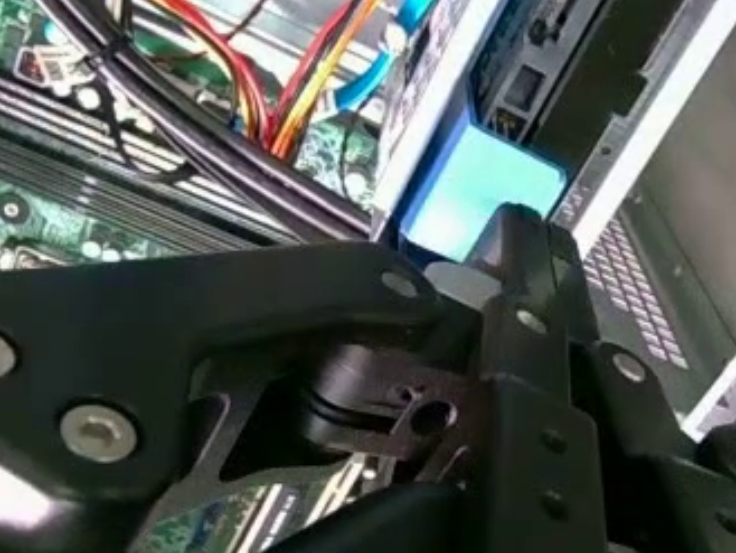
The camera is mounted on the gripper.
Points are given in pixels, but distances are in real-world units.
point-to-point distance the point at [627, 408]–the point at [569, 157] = 6.6 cm
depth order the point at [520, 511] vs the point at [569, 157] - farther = the point at [569, 157]
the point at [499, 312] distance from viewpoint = 11.8 cm
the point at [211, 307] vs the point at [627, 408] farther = the point at [627, 408]
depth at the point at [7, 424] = 7.0 cm
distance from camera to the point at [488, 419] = 9.1 cm
